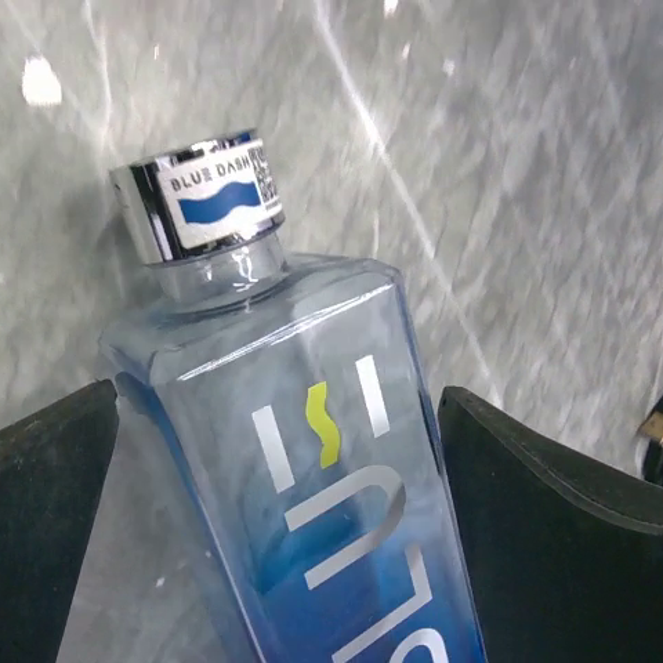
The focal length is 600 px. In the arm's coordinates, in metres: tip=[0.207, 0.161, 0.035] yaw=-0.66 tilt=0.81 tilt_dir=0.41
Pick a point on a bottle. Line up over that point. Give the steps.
Bottle: pixel (263, 365)
Going straight down, the gripper lands at: (273, 403)
Offset right in the image ≈ -0.014 m
Offset up in the image ≈ 0.017 m
Image right, in the arm's axes = (cos(yaw), sin(yaw)) = (cos(-0.66), sin(-0.66)) = (0.790, -0.613)
Image up, in the arm's axes = (-sin(yaw), cos(yaw)) = (0.613, 0.790)
Move = offset right · image right + offset up · image up = -0.014 · (0.790, -0.613) + 0.017 · (0.613, 0.790) = (-0.001, 0.022) m
New position = tip + move = (0.207, 0.161) + (-0.001, 0.022) = (0.206, 0.183) m
Distance to move = √((-0.001)² + 0.022²) = 0.022 m
Lined up before the move (within 0.02 m)? 0.022 ≥ 0.02, so no
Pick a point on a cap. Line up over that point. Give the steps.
Cap: pixel (198, 192)
Going straight down, the gripper lands at: (273, 403)
Offset right in the image ≈ -0.022 m
Offset up in the image ≈ 0.050 m
Image right, in the arm's axes = (cos(yaw), sin(yaw)) = (cos(-0.66), sin(-0.66)) = (0.790, -0.613)
Image up, in the arm's axes = (-sin(yaw), cos(yaw)) = (0.613, 0.790)
Move = offset right · image right + offset up · image up = -0.022 · (0.790, -0.613) + 0.050 · (0.613, 0.790) = (0.013, 0.053) m
New position = tip + move = (0.207, 0.161) + (0.013, 0.053) = (0.220, 0.214) m
Distance to move = √(0.013² + 0.053²) = 0.055 m
Lined up before the move (within 0.02 m)? 0.055 ≥ 0.02, so no
